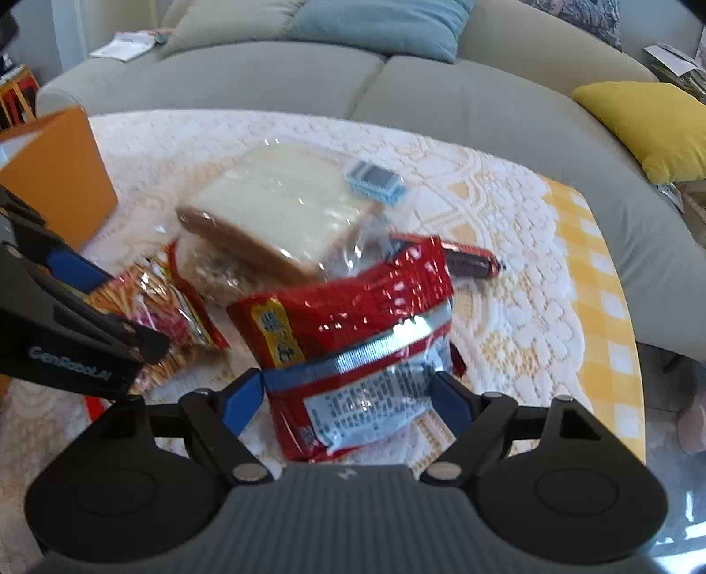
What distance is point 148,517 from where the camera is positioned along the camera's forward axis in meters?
0.039

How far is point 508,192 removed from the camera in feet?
1.014

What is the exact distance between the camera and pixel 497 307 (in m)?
0.218

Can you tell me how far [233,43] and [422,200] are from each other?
81.0cm

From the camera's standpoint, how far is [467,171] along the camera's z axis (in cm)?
32.2

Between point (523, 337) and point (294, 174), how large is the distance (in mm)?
194

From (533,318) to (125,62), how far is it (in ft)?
3.798

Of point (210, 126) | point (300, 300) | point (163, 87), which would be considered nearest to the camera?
point (300, 300)

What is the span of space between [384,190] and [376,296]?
10.3cm

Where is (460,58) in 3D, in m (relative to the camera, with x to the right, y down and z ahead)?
(0.295, -0.630, 0.668)

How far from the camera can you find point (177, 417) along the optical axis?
80 millimetres

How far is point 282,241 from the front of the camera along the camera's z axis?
177 mm

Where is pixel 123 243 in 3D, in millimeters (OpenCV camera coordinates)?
(-192, -46, 232)

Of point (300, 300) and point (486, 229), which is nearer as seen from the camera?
point (300, 300)

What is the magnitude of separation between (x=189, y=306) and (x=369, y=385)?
10.9 centimetres

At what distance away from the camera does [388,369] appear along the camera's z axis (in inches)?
5.10

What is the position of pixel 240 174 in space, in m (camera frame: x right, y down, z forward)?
(-0.076, -0.087, 0.213)

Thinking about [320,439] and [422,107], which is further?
[422,107]

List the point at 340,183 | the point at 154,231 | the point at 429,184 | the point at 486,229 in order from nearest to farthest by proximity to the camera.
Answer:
the point at 340,183, the point at 154,231, the point at 486,229, the point at 429,184

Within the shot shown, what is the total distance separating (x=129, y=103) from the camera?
0.465 m

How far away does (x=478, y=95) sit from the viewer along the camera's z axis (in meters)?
0.480

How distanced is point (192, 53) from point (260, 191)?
2.711 ft

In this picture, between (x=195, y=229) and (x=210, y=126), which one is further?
(x=210, y=126)
